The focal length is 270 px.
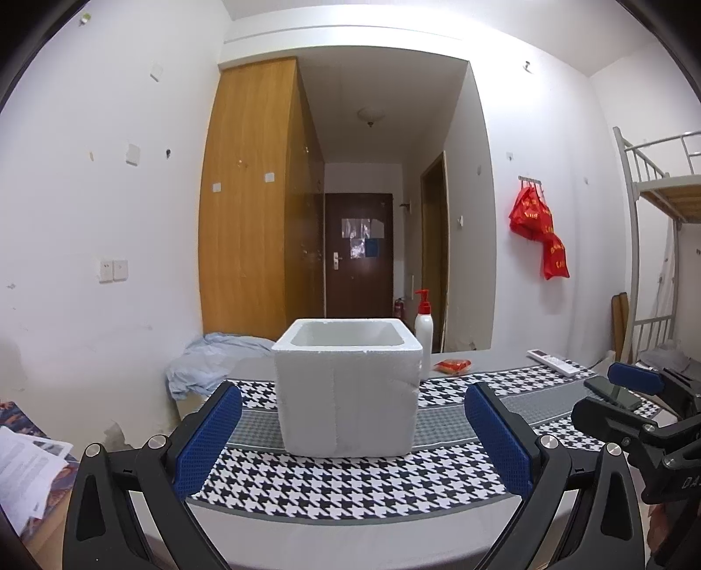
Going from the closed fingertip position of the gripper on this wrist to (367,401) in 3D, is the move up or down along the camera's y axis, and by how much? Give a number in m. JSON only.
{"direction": "down", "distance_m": 0.084}

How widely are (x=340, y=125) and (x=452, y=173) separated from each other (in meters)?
1.489

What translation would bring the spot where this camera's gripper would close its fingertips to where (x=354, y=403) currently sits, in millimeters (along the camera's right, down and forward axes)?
(3, 86, 184)

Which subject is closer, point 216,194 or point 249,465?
point 249,465

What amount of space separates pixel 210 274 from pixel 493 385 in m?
1.645

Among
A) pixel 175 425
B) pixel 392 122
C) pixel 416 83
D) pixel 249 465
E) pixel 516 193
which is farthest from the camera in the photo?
pixel 392 122

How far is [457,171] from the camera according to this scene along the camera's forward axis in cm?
189.6

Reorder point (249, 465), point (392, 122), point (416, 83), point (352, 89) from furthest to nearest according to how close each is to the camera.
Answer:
point (392, 122) > point (352, 89) > point (416, 83) > point (249, 465)

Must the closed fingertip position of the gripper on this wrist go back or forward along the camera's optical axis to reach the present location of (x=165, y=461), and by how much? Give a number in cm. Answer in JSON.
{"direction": "back", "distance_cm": 7.3}

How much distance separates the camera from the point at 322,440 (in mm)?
324

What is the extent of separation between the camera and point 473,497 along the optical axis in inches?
9.20

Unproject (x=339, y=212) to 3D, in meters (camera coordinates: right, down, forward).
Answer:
(-0.199, -1.421, 3.986)

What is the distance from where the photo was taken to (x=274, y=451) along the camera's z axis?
13.39 inches

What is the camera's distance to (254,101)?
1.363 metres

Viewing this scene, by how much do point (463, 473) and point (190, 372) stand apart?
1.297 metres

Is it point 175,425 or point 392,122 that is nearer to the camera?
point 175,425

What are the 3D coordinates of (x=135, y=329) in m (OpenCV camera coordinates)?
(-0.991, 0.110, 0.931)

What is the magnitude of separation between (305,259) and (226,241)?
94.0 cm

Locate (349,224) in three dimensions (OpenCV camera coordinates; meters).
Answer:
(-0.051, -1.234, 4.015)

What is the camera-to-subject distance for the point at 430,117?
2.266m

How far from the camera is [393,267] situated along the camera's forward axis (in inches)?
162.41

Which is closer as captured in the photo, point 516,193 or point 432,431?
point 432,431

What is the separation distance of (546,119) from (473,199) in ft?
3.242

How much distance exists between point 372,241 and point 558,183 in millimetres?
2940

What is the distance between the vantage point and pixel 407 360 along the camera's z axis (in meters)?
0.307

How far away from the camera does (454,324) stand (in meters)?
2.161

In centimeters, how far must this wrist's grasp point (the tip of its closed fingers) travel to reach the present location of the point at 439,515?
23.4
